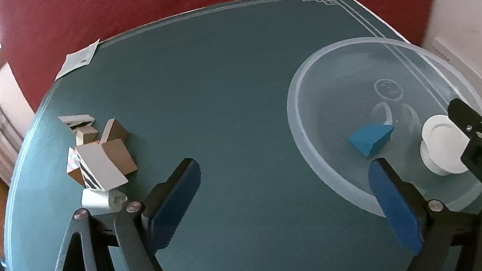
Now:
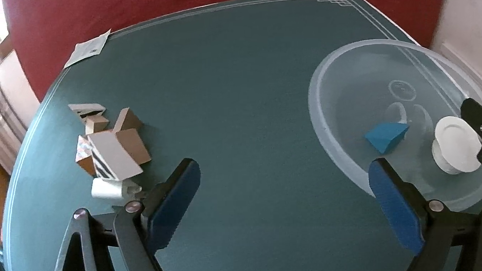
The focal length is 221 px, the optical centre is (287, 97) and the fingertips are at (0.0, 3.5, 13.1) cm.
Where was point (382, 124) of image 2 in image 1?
[367, 126]
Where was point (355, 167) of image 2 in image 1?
[334, 174]
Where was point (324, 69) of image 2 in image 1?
[305, 71]
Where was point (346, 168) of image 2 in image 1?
[325, 174]
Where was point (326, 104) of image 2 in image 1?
[306, 107]
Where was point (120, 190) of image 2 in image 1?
[107, 201]
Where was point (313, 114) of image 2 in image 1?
[292, 119]
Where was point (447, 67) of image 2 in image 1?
[437, 63]
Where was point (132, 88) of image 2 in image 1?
[120, 98]
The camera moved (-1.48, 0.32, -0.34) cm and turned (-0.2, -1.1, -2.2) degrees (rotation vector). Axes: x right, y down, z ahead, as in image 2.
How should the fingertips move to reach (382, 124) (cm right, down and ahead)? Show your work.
Same point in image 1: (367, 126)
Lens distortion: too large to triangulate
Depth by eye ≈ 19.9 cm
Right of the camera ≈ 9.3 cm
Down from the camera ≈ 2.7 cm
Offset = (right, down, depth) - fingertips = (9.3, 2.7, 19.9) - (0.0, 3.5, 13.1) = (9.3, -0.8, 6.8) cm
Is that point where the fingertips would close? no
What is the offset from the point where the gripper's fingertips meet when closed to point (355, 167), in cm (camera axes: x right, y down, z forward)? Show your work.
Same point in image 1: (334, 174)
Lens distortion: too large to triangulate
Depth by eye ≈ 14.0 cm
Right of the camera ≈ 4.6 cm
Down from the camera ≈ 4.8 cm
Offset = (right, down, depth) - fingertips = (4.6, 4.8, 14.0) - (0.0, 3.5, 13.1) = (4.6, 1.3, 0.9) cm
Is that point where the fingertips would close? maybe
